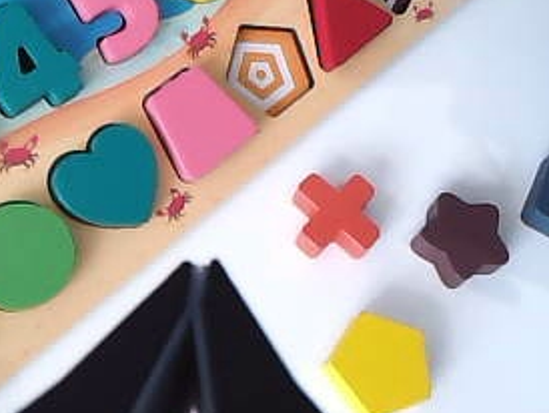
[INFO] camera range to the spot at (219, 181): 323 millimeters.
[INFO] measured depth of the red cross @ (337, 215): 325 millimeters.
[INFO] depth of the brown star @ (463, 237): 329 millimeters.
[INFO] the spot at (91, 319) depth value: 300 millimeters.
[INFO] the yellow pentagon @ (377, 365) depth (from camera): 306 millimeters.
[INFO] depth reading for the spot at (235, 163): 326 millimeters.
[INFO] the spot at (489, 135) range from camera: 363 millimeters.
